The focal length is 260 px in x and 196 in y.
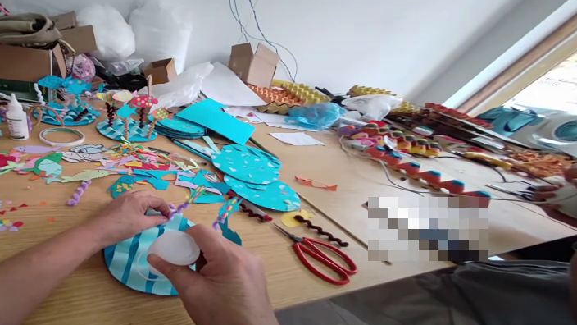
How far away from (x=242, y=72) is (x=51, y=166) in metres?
1.079

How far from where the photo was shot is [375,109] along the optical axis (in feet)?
5.009

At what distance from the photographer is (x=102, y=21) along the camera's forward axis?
0.679 m

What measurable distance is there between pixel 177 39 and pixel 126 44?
231 mm

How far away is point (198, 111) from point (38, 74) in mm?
445

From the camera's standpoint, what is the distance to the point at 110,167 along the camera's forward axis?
14.93 inches

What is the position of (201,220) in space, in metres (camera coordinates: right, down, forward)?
(-0.117, 0.117, 0.382)

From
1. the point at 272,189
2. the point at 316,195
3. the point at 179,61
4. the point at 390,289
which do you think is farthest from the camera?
the point at 179,61

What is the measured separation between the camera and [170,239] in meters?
0.195

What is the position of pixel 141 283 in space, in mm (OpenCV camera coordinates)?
(-137, 168, 235)

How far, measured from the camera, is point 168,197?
0.384 m

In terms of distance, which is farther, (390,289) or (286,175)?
(390,289)

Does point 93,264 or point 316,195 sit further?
point 316,195

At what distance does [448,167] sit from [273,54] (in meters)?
0.901

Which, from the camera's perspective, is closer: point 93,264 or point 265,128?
point 93,264

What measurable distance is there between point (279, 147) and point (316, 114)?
39.1 cm

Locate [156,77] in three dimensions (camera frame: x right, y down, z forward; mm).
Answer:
(-405, -391, 794)

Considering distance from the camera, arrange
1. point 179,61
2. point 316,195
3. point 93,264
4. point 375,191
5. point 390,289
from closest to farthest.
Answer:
point 93,264 < point 316,195 < point 375,191 < point 390,289 < point 179,61

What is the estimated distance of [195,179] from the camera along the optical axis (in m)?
0.468

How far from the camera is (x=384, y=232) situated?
0.588 metres

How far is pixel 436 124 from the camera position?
177.3 cm

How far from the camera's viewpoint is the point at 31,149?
317 millimetres

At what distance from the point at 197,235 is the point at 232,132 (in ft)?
1.845
